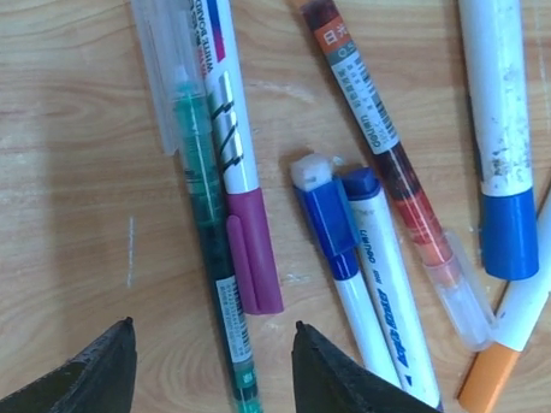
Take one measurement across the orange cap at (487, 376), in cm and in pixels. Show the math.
Physical size ≈ 2.9 cm
Edges: (469, 412), (503, 346)
Size in the image = sqrt((503 - 469)^2 + (412 - 346)^2) = 74 px
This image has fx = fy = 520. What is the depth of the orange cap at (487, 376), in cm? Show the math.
Distance from the camera = focal length * physical size / size in the image = 520 * 2.9 / 74 = 20.4 cm
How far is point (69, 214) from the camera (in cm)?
15.4
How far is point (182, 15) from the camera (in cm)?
13.6
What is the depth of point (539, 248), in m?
0.18
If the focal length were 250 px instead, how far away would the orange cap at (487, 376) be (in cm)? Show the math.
Distance from the camera = focal length * physical size / size in the image = 250 * 2.9 / 74 = 9.8 cm
